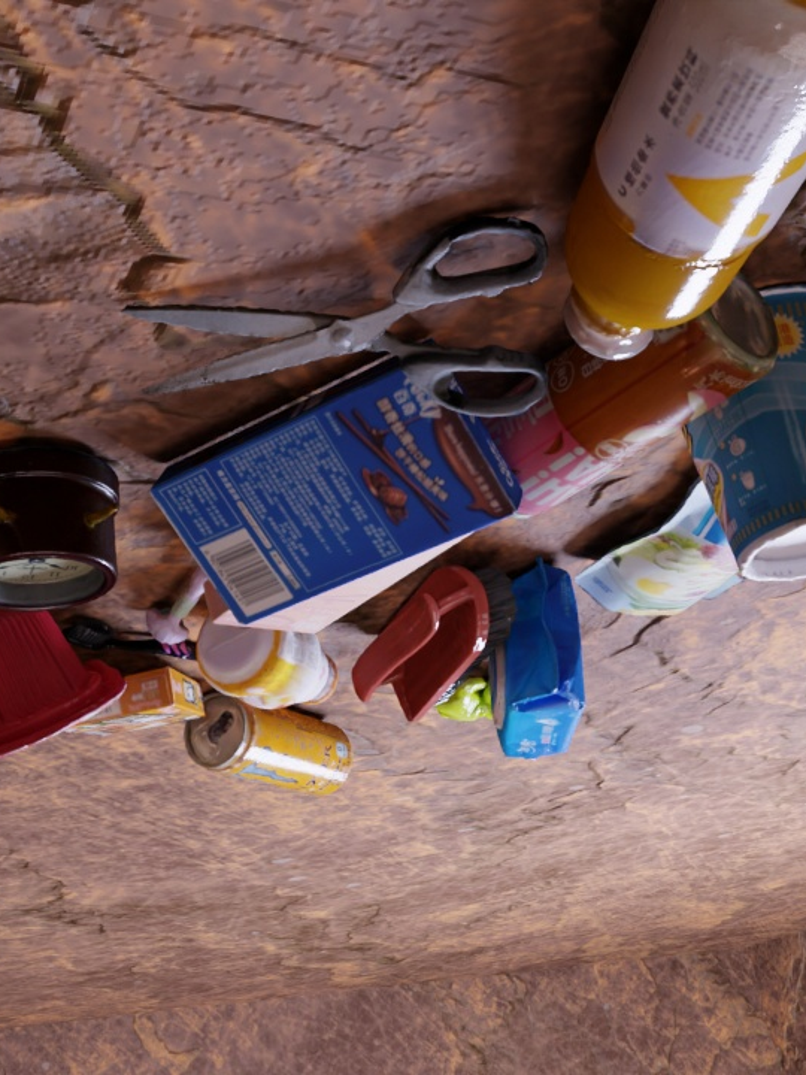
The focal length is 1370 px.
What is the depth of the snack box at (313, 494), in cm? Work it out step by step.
Opposite edges: (209, 583), (482, 419)
True size across the line of sight: about 14.8 cm
Apparent size = sqrt((482 - 209)^2 + (583 - 419)^2) = 318 px
Distance = focal length * true size / apparent size = 1370 * 14.8 / 318 = 63.8 cm
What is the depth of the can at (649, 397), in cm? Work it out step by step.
Opposite edges: (504, 459), (762, 296)
True size across the line of sight: about 13.6 cm
Apparent size = sqrt((762 - 504)^2 + (459 - 296)^2) = 305 px
Distance = focal length * true size / apparent size = 1370 * 13.6 / 305 = 61.1 cm
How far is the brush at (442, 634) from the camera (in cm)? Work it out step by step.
Opposite edges: (472, 571), (361, 699)
True size across the line of sight: about 10.6 cm
Apparent size = sqrt((472 - 361)^2 + (699 - 571)^2) = 169 px
Distance = focal length * true size / apparent size = 1370 * 10.6 / 169 = 85.9 cm
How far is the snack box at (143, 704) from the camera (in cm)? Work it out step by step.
Opposite edges: (65, 729), (204, 703)
True size across the line of sight: about 9.1 cm
Apparent size = sqrt((204 - 65)^2 + (729 - 703)^2) = 141 px
Distance = focal length * true size / apparent size = 1370 * 9.1 / 141 = 88.4 cm
